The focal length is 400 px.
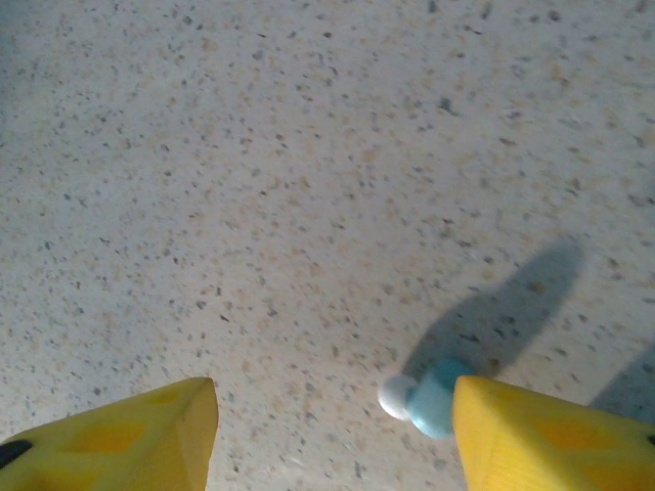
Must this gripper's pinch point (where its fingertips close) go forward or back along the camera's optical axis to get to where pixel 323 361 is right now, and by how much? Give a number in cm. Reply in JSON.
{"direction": "forward", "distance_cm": 3.8}

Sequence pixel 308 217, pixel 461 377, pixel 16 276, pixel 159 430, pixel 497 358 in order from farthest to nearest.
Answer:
pixel 16 276
pixel 308 217
pixel 497 358
pixel 461 377
pixel 159 430

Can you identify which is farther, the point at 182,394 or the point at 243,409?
the point at 243,409

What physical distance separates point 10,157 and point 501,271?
24.0 cm

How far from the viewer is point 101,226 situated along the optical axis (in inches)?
6.93

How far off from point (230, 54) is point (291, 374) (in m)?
0.12

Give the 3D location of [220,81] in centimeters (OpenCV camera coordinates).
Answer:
(-4.1, -6.4, 15.2)

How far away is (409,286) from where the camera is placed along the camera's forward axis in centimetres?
12.1

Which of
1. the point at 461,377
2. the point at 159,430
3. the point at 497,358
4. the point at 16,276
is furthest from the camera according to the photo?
the point at 16,276

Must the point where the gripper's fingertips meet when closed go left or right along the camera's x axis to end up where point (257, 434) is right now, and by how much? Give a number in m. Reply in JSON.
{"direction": "left", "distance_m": 0.027}

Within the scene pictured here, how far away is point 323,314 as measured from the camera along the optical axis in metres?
0.13

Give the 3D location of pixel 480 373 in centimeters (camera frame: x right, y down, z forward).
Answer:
(4.3, 3.5, 11.2)

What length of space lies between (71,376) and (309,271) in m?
0.13

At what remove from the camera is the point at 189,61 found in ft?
0.52

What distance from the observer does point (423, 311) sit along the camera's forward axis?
0.390 feet

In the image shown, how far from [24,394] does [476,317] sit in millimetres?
215

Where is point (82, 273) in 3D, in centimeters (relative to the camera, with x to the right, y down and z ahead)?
(-11.2, 1.1, 18.1)

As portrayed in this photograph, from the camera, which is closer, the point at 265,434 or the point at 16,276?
the point at 265,434

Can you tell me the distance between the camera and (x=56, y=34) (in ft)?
0.63

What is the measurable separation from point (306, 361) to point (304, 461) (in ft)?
0.11

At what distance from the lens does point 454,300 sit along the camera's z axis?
0.12 m

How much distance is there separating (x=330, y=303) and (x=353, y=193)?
0.119 feet

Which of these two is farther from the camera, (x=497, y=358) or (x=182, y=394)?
(x=497, y=358)

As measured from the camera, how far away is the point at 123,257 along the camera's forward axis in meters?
0.17

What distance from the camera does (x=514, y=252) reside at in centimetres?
11.0

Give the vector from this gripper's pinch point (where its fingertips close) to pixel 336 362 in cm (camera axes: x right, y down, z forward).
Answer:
(0.1, 0.2, 3.7)

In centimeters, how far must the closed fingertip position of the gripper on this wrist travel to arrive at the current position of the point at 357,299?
4.0
